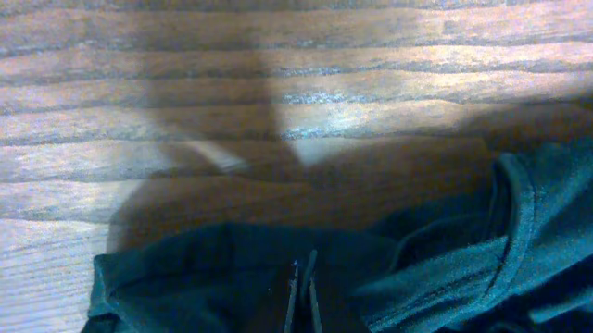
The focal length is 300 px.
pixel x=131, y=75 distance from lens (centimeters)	11
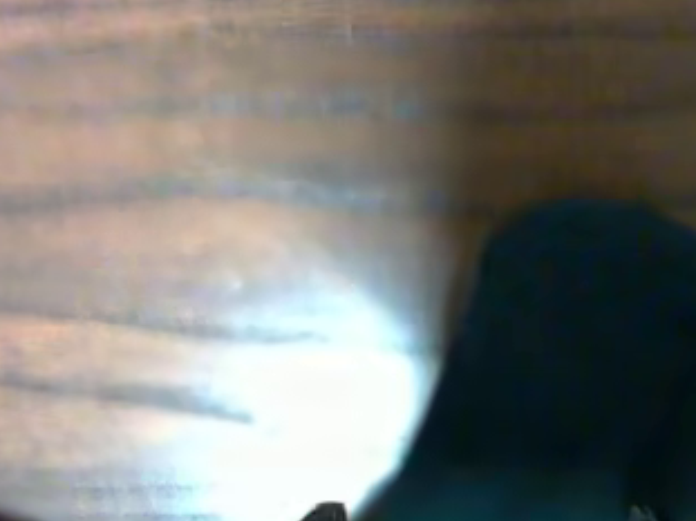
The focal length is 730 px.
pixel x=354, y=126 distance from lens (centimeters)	12
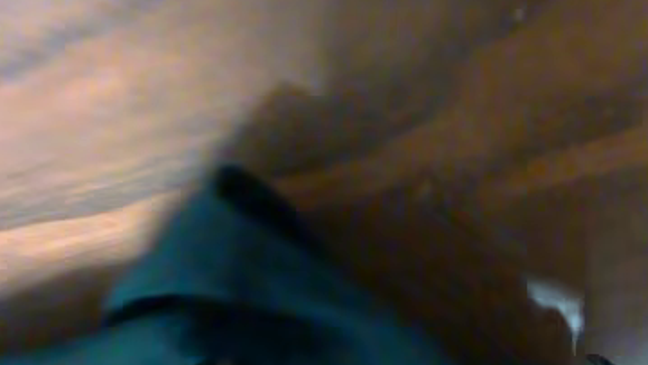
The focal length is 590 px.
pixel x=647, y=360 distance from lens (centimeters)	9
